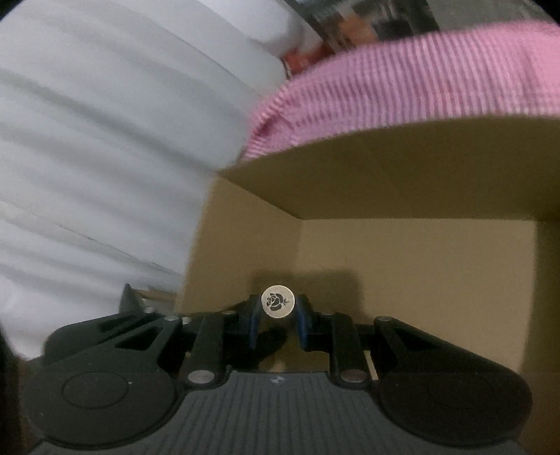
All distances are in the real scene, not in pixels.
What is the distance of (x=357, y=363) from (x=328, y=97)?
10.73 inches

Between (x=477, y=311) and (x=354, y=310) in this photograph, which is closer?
(x=477, y=311)

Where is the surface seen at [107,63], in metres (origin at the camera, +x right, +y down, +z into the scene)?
(-0.707, -0.726, 0.721)

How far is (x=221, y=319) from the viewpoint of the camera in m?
0.091

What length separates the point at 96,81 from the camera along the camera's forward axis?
0.718 m

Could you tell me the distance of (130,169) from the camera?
935mm

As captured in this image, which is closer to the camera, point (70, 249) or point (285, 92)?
point (285, 92)

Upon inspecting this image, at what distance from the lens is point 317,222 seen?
24.5 centimetres

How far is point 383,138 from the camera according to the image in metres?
0.112

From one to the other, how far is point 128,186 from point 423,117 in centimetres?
106.4

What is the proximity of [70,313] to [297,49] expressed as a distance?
1518mm

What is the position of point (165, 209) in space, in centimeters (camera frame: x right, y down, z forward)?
(-49.9, -13.0, 107.5)

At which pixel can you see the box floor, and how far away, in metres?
(420, 280), 0.167 metres

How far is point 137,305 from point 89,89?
2.856 feet

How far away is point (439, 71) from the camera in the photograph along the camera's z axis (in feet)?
0.552

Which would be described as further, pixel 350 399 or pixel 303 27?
pixel 303 27

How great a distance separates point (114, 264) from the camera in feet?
2.886

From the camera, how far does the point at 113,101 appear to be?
79.9cm
